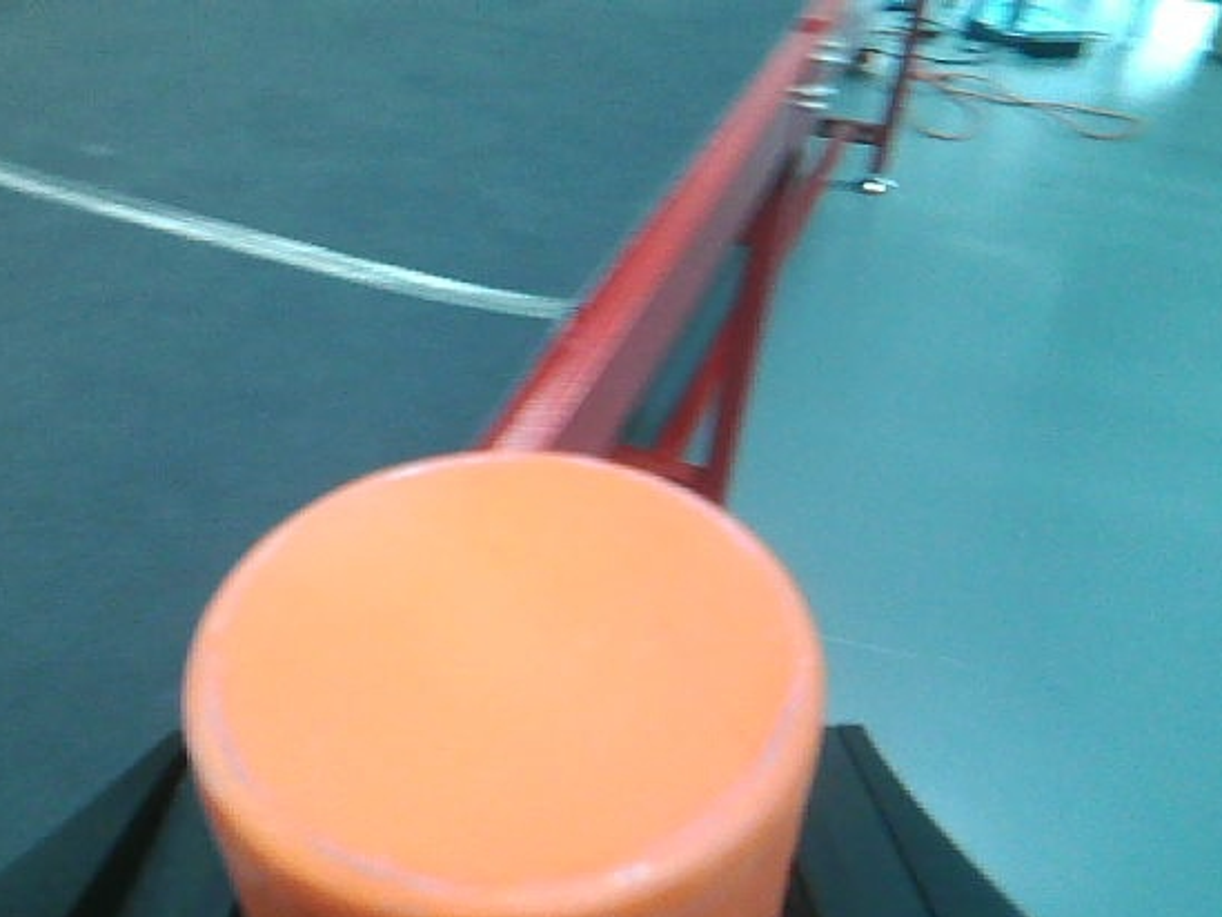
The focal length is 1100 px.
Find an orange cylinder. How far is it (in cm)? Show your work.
Location: (501, 688)
Edges: (192, 760), (815, 760)
Size in pixels = 815 - 192 = 623 px
Physical size ~ 4.6 cm
Distance = focal length * physical size / size in pixels = 1100 * 4.6 / 623 = 8.1 cm
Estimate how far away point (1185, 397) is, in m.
2.206
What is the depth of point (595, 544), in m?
0.100
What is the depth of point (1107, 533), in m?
1.923
